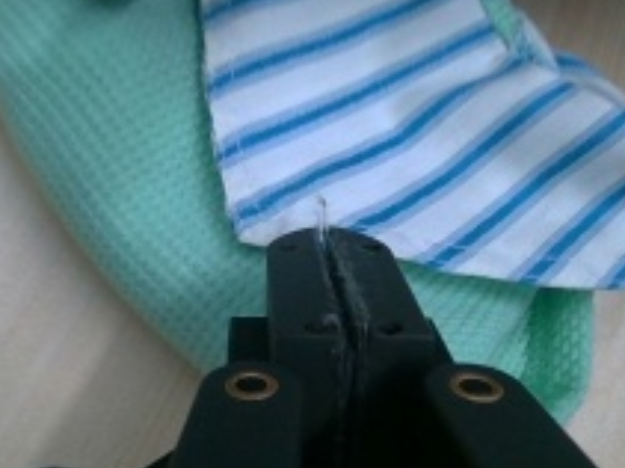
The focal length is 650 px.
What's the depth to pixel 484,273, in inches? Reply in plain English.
Pixel 484,273 has a depth from the camera of 5.3 in.

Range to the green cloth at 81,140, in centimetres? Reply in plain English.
Looking through the camera, the green cloth at 81,140 is about 12.4 cm away.

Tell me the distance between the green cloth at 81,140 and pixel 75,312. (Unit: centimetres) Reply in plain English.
The segment joining the green cloth at 81,140 and pixel 75,312 has a length of 3.8 cm.

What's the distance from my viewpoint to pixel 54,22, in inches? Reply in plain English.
The range from the camera to pixel 54,22 is 4.9 in.

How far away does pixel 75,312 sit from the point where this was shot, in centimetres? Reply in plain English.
From the viewpoint of this photo, pixel 75,312 is 13.6 cm away.

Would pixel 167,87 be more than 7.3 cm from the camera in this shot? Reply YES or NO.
YES

